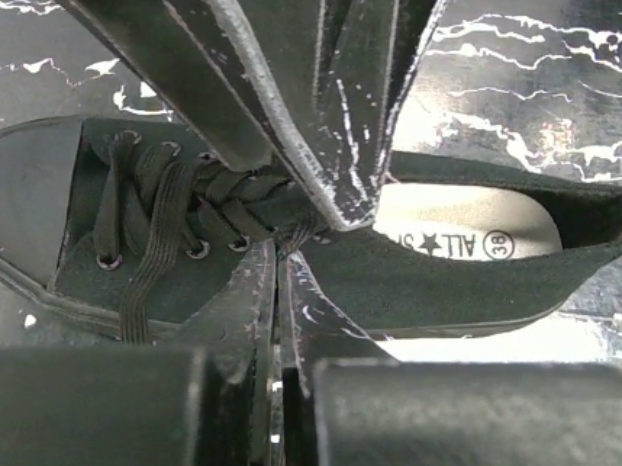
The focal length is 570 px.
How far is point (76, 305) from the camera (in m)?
0.21
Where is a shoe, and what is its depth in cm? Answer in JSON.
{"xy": [476, 248], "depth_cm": 23.1}
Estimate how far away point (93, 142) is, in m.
0.21
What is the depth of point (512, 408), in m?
0.03
